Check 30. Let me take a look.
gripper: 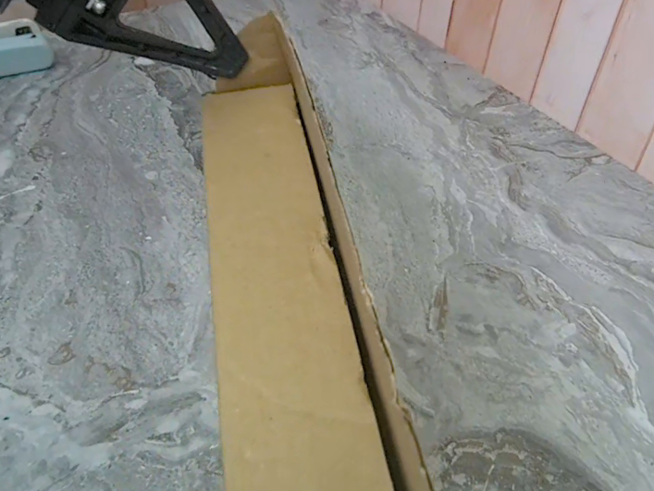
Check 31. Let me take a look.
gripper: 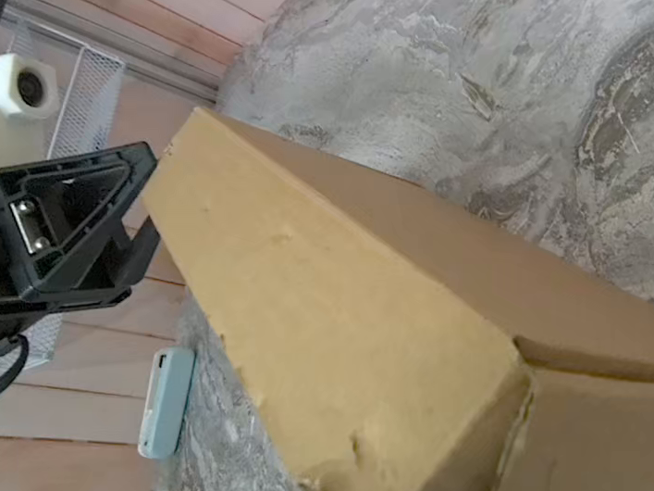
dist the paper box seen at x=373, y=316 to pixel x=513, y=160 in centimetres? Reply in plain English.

approx 25.4 centimetres

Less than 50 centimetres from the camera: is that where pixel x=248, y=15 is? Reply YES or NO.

NO

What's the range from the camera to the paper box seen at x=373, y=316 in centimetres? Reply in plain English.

Roughly 13.2 centimetres.

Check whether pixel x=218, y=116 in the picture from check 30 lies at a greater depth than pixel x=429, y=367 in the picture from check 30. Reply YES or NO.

NO

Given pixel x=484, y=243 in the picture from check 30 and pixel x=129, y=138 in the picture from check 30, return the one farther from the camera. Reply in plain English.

It would be pixel x=129, y=138 in the picture from check 30.

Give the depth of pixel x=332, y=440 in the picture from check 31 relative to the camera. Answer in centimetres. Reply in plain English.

Looks like 12.3 centimetres.

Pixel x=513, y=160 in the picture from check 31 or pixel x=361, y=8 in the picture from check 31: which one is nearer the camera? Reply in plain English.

Pixel x=513, y=160 in the picture from check 31 is the nearer one.

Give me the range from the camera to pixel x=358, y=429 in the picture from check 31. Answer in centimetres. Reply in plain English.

About 11.9 centimetres.

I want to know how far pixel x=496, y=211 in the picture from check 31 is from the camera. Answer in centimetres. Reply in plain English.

36.2 centimetres from the camera.

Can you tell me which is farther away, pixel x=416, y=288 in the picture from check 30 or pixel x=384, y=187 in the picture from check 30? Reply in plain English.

It's pixel x=384, y=187 in the picture from check 30.

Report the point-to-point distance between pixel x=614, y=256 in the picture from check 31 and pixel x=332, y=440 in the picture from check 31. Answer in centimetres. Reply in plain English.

Roughly 21.2 centimetres.

